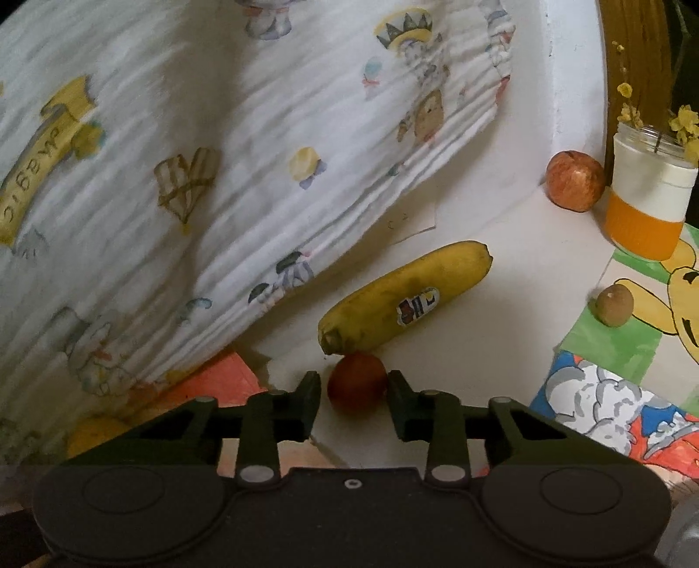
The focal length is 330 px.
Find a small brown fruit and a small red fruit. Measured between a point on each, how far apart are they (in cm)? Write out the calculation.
Small brown fruit: at (615, 304), depth ~ 15.4 cm
Small red fruit: at (357, 383), depth ~ 15.2 cm
Offset in the image plane ~ 16.3 cm
Depth offset = 15.4 - 15.2 = 0.2 cm
Distance = sqrt(offset in the image plane**2 + depth offset**2) = sqrt(16.3**2 + 0.2**2) = 16.3 cm
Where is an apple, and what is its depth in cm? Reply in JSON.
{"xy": [574, 180], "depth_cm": 24.0}
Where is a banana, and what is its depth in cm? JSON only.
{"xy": [403, 299], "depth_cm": 18.4}
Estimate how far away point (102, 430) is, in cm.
12.1
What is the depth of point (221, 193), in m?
0.125
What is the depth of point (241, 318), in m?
0.154
